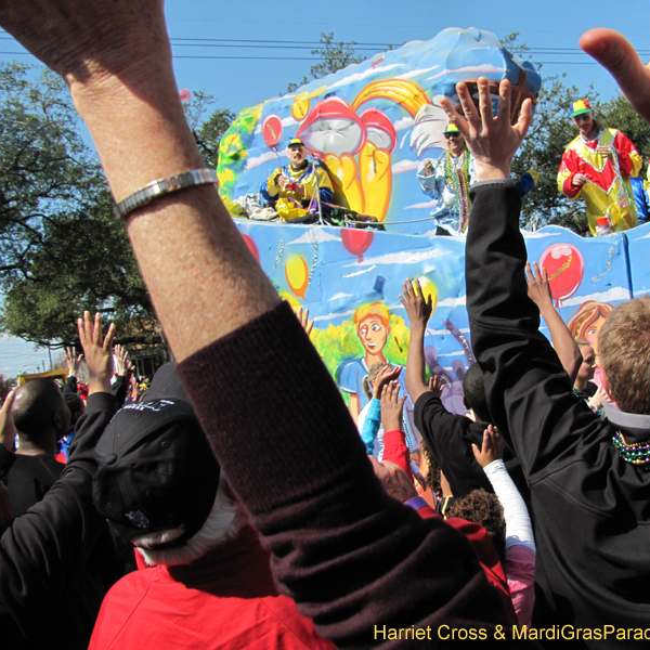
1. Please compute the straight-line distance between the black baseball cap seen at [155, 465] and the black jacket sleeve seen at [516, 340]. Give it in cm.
59.1 cm
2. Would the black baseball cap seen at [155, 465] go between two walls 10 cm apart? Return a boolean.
false
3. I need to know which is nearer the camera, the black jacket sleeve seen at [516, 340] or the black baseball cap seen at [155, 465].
the black baseball cap
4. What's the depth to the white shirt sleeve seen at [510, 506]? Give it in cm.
171.9 cm
